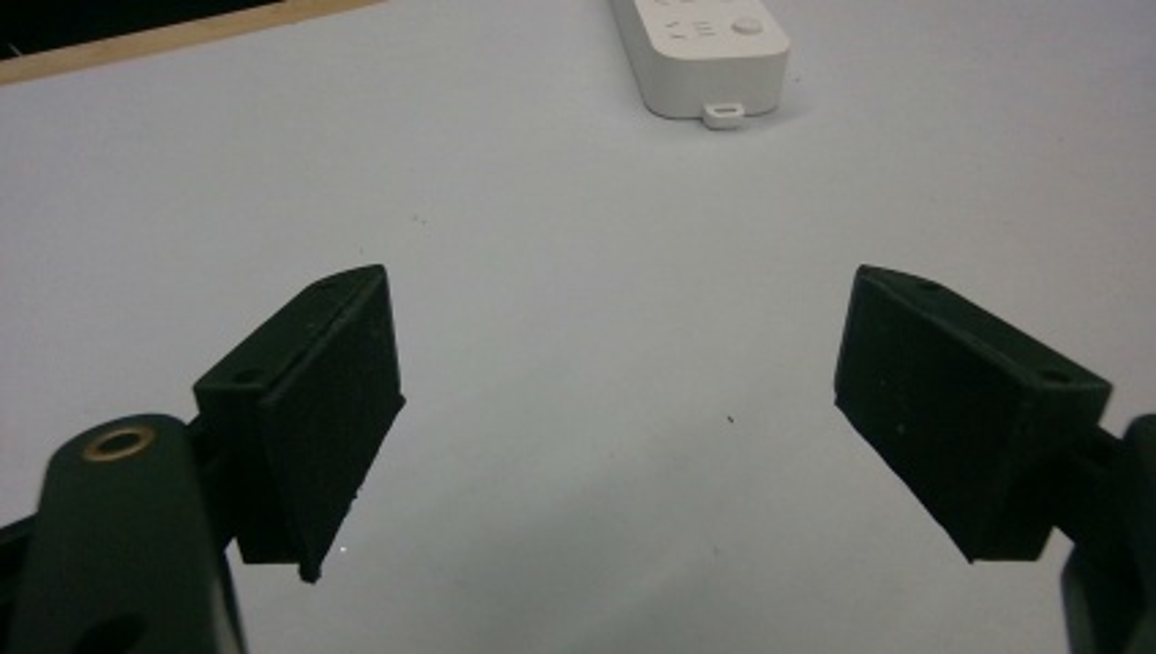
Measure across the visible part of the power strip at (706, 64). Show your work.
True size ≈ 7.7 cm
Edges: (633, 64), (786, 64)
Size in pixels = 786 - 633 = 153 px
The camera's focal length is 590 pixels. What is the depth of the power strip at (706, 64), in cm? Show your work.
Depth = focal length * true size / size in pixels = 590 * 7.7 / 153 = 29.7 cm
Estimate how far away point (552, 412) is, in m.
0.19
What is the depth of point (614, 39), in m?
0.36
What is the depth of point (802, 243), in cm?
23.7
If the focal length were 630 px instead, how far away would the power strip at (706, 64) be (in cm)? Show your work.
Depth = focal length * true size / size in pixels = 630 * 7.7 / 153 = 31.7 cm
